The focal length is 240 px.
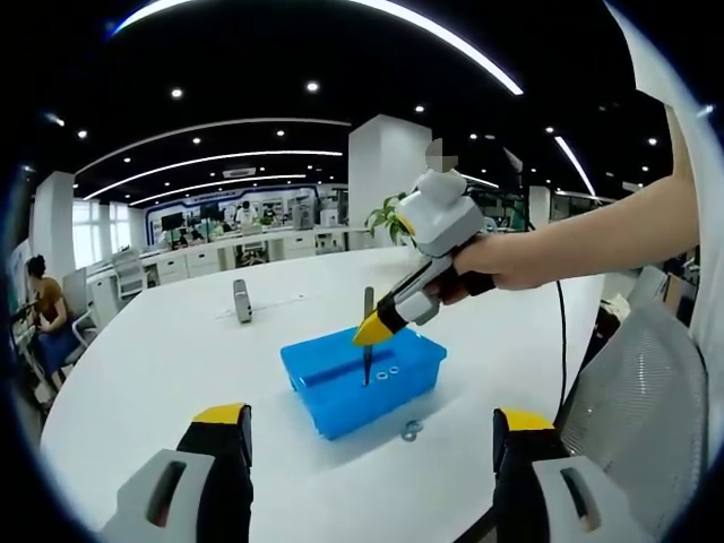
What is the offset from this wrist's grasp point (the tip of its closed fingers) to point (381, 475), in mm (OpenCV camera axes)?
(2, 101, 48)

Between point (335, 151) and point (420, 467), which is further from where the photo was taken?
point (335, 151)

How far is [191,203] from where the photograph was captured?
3993 millimetres

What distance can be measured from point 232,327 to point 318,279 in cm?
36.2

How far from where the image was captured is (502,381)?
27.5 cm

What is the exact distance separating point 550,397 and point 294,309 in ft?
1.70

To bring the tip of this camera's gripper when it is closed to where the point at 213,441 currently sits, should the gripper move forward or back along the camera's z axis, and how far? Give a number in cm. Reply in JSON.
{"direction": "back", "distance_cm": 5.7}

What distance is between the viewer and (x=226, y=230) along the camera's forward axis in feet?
14.65

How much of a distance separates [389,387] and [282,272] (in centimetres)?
77.0

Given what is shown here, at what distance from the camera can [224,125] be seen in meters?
2.44

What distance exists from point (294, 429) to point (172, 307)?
620 millimetres

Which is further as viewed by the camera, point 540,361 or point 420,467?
point 540,361

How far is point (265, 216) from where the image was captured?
4.73 meters

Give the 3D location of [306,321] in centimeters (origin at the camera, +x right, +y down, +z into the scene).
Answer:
(-14.0, 5.8, 46.2)

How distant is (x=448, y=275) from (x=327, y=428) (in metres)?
0.18

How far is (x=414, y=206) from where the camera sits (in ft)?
0.67

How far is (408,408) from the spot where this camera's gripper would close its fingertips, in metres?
0.15

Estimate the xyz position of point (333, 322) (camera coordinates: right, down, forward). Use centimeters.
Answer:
(-8.4, 5.9, 46.1)

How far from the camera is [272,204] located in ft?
15.47

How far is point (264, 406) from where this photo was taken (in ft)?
0.78

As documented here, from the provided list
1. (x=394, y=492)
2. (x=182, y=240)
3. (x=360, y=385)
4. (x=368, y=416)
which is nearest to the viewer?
(x=394, y=492)

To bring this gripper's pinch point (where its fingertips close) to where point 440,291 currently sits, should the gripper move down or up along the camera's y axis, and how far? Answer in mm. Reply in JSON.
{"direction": "up", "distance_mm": 60}

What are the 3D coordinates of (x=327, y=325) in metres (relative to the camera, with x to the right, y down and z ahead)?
(-0.093, 0.062, 0.449)

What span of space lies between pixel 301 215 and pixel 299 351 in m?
3.28

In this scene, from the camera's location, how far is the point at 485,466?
0.16m

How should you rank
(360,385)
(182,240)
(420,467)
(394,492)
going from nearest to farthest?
1. (394,492)
2. (420,467)
3. (360,385)
4. (182,240)

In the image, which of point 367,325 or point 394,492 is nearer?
point 394,492
